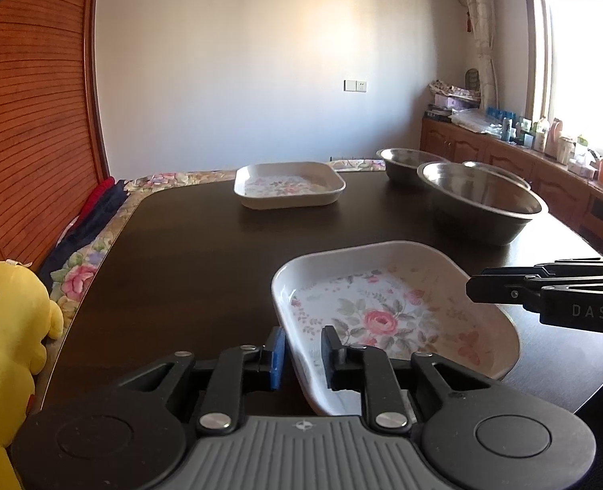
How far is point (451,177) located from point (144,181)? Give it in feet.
about 4.3 ft

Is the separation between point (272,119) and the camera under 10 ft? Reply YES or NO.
YES

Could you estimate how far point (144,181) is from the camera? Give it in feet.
about 4.1 ft

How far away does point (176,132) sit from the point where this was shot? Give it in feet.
about 6.2 ft

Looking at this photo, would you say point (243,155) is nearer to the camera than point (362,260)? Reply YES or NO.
NO

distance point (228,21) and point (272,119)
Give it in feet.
about 2.7 ft

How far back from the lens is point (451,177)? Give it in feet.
about 1.2 ft

